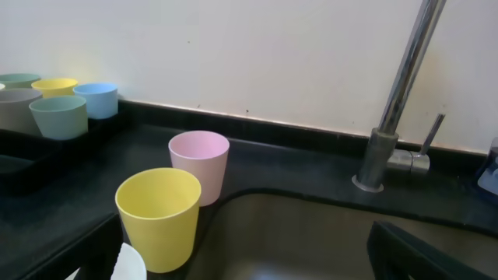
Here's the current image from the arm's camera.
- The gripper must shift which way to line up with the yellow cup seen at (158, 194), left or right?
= left
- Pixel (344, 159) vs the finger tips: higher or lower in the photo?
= Higher
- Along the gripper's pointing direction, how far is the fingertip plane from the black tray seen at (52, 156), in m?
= 0.222
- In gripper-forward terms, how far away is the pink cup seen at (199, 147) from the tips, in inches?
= 9.2
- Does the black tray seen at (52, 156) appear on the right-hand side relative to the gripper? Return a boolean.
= False
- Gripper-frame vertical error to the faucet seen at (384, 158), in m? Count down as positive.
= 0.125
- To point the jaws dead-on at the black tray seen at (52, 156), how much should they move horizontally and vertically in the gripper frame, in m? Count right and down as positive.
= [-0.276, 0.110]
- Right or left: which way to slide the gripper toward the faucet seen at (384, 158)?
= right
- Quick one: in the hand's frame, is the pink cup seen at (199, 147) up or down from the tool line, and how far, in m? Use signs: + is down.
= 0.100
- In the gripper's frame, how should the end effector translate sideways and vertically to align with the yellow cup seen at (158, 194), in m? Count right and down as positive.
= [-0.099, 0.105]
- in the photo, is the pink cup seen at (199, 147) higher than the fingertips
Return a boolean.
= True
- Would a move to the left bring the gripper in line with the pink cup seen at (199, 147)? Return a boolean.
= True
